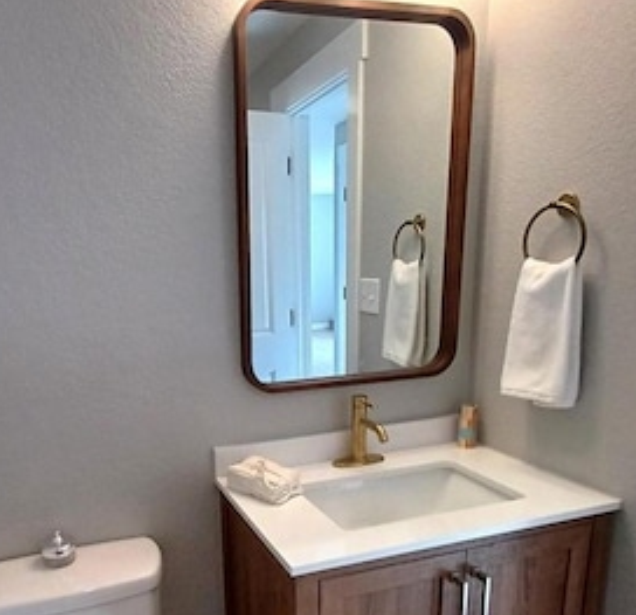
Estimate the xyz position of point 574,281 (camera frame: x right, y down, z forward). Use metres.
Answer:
(0.58, -0.05, 1.46)

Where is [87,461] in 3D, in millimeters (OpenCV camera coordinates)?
(-516, 370, 1619)

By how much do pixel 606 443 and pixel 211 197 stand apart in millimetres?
1062

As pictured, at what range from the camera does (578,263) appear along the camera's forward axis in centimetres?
148

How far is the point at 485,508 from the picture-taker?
1394mm

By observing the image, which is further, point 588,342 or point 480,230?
point 480,230

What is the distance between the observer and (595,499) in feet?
4.58

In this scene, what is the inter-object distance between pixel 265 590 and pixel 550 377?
794 mm

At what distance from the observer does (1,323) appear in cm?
155

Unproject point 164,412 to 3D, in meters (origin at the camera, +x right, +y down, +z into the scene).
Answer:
(-0.35, 0.26, 1.66)

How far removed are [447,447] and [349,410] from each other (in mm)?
311

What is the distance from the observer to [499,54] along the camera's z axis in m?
1.74

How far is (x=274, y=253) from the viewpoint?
5.58ft

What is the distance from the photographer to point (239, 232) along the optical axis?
165 cm

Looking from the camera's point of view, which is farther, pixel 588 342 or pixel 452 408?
pixel 452 408

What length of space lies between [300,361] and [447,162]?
0.64 metres

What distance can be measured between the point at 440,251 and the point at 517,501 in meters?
0.70

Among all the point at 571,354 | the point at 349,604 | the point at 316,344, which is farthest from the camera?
the point at 316,344

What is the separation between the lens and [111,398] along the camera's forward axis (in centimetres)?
162

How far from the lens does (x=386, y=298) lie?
1.83m

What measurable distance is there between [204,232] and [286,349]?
0.34 m

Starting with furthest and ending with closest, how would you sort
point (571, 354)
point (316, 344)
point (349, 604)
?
point (316, 344) > point (571, 354) > point (349, 604)

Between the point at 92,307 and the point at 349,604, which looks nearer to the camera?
the point at 349,604
